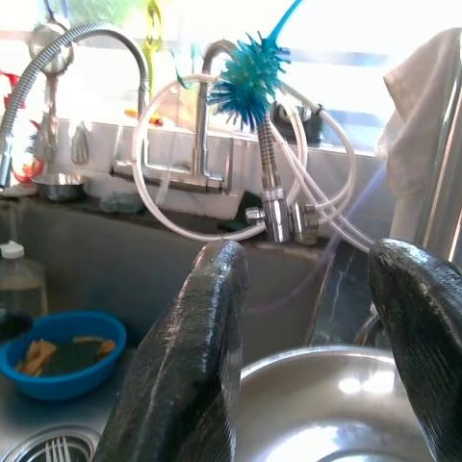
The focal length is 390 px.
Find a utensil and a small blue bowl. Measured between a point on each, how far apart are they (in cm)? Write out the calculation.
Utensil: pixel (54, 187), depth ≈ 62.2 cm
Small blue bowl: pixel (57, 327), depth ≈ 61.7 cm
Gap in the image plane ≈ 22.7 cm
Depth gap = 62.2 - 61.7 = 0.5 cm
Distance = √(gap in the image plane² + depth gap²) = √(22.7² + 0.5²) = 22.7 cm
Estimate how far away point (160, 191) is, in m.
0.526
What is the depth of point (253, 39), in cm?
36.9
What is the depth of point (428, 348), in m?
0.070
